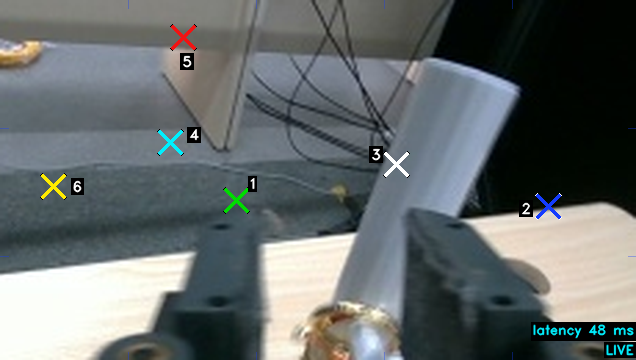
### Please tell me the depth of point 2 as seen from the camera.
Approximately 4.6 feet.

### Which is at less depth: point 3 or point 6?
Point 3.

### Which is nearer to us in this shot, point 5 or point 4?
Point 5.

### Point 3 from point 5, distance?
Approximately 4.7 feet.

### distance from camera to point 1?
Approximately 5.5 feet.

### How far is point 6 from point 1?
Approximately 1.6 feet.

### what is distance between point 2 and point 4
Approximately 3.6 feet.

